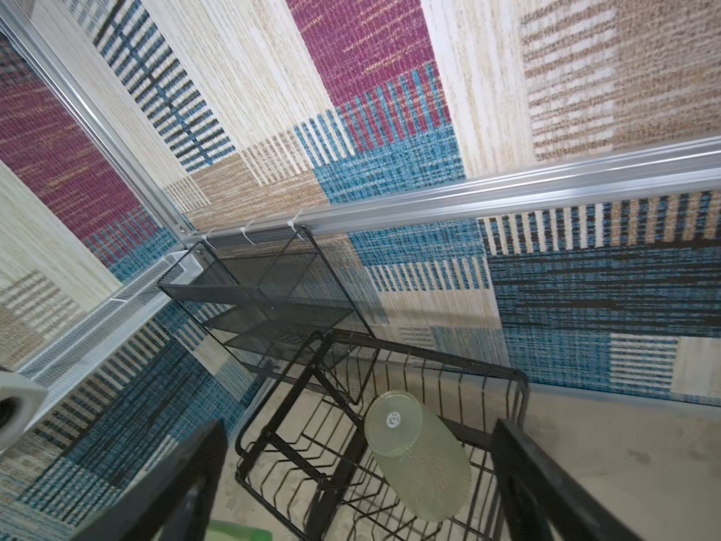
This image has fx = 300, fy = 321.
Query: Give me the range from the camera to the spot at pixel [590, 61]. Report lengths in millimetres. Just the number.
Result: 265
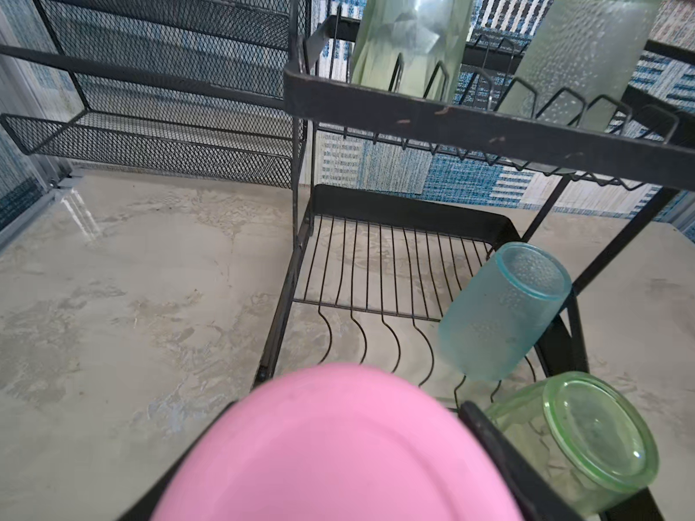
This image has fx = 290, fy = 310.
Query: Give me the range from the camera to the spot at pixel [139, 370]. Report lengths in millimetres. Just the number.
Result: 280
